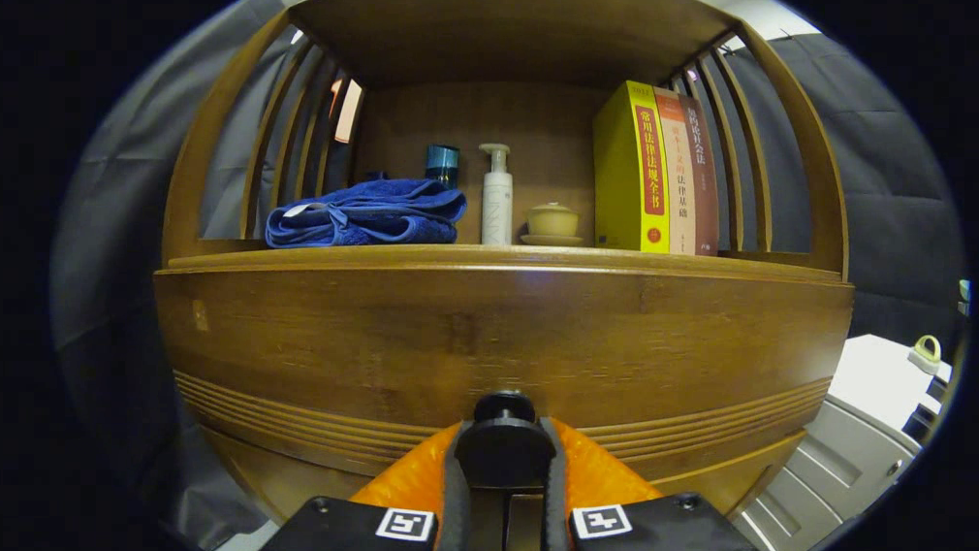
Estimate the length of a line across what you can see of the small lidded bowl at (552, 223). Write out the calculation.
Actual size ≈ 7.9 cm
Edges: (526, 224), (579, 224)
Apparent size = 579 - 526 = 53 px
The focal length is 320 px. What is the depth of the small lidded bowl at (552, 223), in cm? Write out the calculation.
Distance = focal length · actual size / apparent size = 320 · 7.9 / 53 = 47.7 cm
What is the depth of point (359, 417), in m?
0.148
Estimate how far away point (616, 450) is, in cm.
15.4
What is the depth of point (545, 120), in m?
0.511
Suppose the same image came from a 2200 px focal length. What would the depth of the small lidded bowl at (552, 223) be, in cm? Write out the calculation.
Distance = focal length · actual size / apparent size = 2200 · 7.9 / 53 = 327.9 cm
